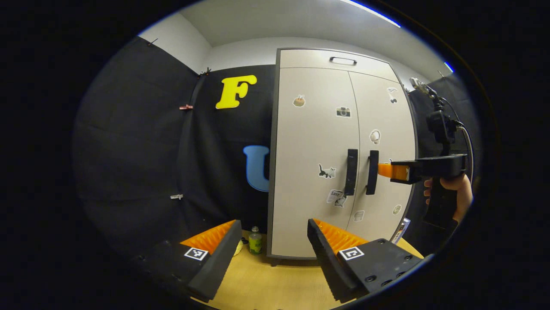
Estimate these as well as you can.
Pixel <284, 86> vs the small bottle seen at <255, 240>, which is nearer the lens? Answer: pixel <284, 86>
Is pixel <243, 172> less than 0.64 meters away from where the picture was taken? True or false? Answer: False.
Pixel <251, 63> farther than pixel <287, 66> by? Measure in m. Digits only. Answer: 0.448
